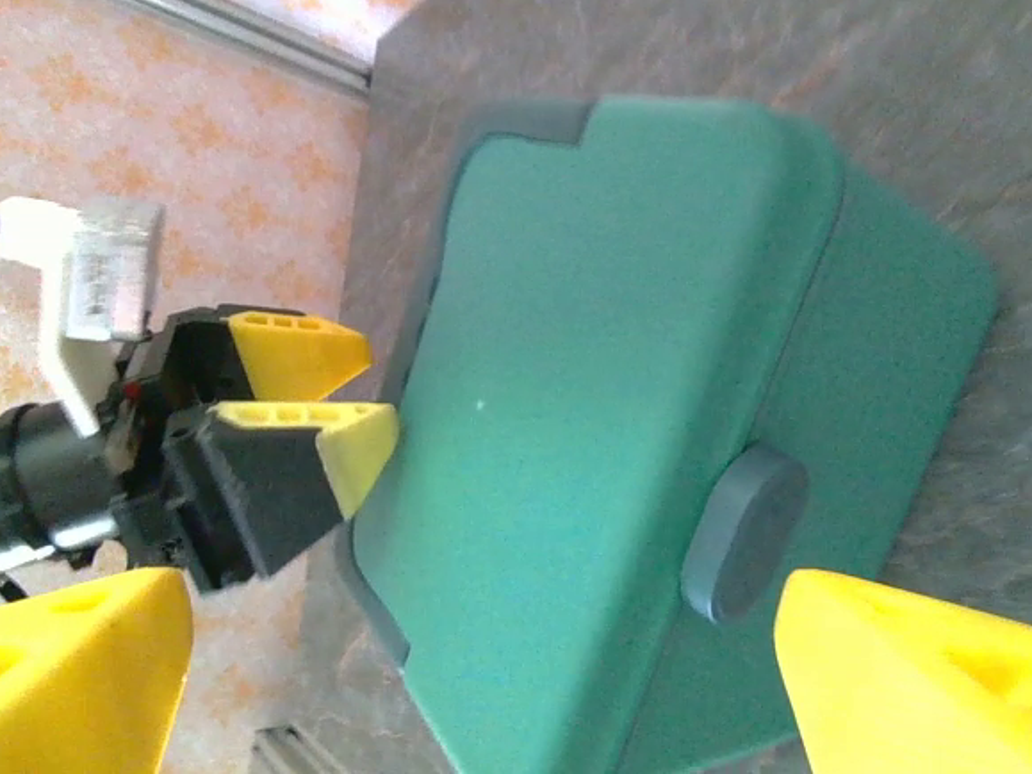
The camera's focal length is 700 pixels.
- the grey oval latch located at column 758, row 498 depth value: 17.4cm
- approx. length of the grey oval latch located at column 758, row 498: 4.6cm
